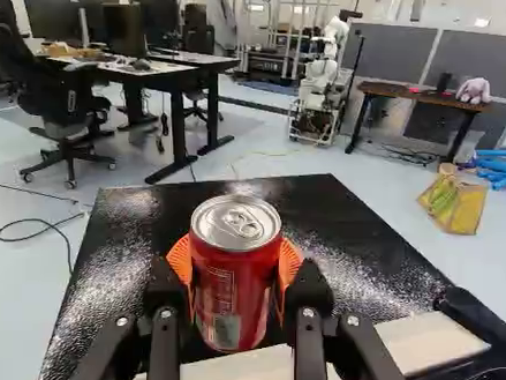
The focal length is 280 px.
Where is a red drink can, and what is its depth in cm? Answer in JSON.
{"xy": [236, 229], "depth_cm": 16.3}
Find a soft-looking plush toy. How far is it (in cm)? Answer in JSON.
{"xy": [474, 90], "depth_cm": 226.9}
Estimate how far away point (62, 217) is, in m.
1.66
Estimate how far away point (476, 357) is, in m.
0.27
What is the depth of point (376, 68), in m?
2.87
